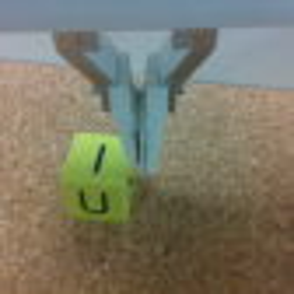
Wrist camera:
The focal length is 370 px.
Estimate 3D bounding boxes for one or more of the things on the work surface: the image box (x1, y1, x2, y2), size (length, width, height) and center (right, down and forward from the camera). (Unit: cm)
yellow cube: [60, 133, 136, 220]; [4.7, 3.6, 3.5]; [-3.1, 1.8, 21.1] cm

